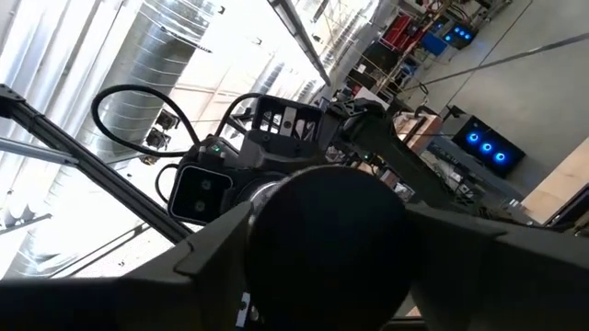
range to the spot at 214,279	7 centimetres.
